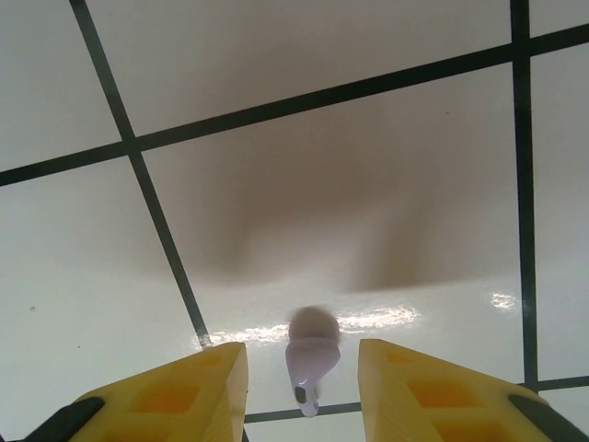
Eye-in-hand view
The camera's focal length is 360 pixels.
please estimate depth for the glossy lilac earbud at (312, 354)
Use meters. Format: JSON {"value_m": 0.108}
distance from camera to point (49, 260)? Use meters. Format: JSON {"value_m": 0.113}
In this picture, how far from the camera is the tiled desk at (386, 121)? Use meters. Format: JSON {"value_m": 0.091}
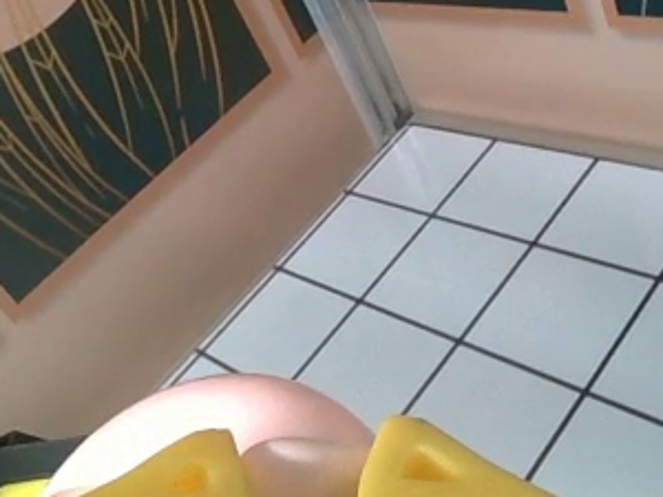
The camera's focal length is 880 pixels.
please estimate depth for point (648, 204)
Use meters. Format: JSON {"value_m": 0.652}
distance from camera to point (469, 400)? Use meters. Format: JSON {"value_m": 0.595}
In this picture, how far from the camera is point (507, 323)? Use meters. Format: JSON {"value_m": 0.627}
